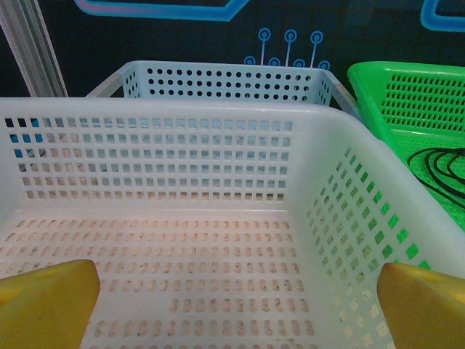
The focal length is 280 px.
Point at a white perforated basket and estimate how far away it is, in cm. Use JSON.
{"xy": [144, 79], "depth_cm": 43.5}
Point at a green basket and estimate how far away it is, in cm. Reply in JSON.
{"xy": [410, 102], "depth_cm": 41.1}
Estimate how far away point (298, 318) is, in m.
0.20
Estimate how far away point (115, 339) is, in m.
0.18
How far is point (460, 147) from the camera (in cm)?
40.0
